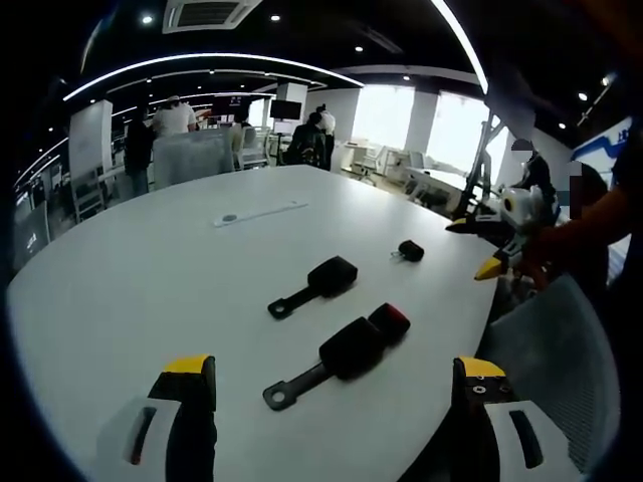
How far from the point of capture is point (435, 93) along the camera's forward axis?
322.9 cm

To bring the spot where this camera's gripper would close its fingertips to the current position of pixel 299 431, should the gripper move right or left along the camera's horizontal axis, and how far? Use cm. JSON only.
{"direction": "left", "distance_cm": 3.6}

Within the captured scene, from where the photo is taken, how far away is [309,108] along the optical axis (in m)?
5.574

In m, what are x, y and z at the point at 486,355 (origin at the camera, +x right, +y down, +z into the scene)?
(0.254, 0.163, 0.253)

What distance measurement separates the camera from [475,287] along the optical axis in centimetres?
40.0

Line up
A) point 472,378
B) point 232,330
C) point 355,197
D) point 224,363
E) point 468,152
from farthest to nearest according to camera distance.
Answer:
point 468,152 > point 355,197 > point 232,330 > point 224,363 > point 472,378

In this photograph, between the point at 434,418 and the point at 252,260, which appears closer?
the point at 434,418

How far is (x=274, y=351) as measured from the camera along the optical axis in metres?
0.238

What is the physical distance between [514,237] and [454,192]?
1826mm

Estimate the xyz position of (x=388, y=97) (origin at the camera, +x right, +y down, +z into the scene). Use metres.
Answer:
(1.361, -3.866, 3.988)

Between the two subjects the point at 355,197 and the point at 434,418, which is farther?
the point at 355,197

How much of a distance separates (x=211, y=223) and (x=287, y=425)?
0.492 metres

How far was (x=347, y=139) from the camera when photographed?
201.73 inches

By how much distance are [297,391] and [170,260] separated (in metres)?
0.353

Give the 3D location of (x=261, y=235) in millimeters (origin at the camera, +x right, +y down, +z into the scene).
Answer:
(-159, -48, 462)

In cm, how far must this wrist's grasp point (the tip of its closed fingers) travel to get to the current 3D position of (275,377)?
14.1

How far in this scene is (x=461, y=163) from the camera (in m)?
3.486

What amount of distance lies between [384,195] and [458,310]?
645 millimetres

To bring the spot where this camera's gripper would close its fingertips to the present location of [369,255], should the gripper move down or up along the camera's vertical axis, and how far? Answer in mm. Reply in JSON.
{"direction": "up", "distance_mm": 61}

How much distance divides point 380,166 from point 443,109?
2063 millimetres

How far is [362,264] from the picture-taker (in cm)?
41.8

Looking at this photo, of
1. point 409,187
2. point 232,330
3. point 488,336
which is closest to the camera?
point 232,330

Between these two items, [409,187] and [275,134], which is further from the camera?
[275,134]

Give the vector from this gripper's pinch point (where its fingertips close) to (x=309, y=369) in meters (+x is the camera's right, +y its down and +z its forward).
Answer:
(-0.030, 0.074, 0.110)

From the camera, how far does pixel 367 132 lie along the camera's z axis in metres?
4.673

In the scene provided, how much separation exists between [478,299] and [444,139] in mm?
4584

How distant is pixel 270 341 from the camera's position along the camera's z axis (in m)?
0.249
